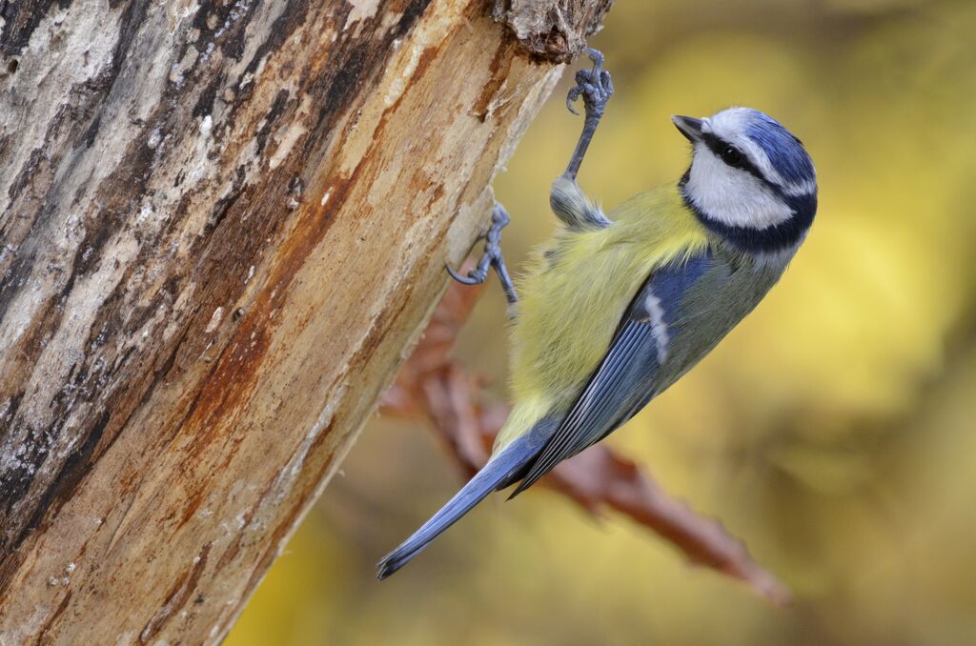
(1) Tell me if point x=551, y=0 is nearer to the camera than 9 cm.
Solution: no
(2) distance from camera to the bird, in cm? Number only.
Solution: 27.1
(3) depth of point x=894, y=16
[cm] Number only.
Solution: 33.6
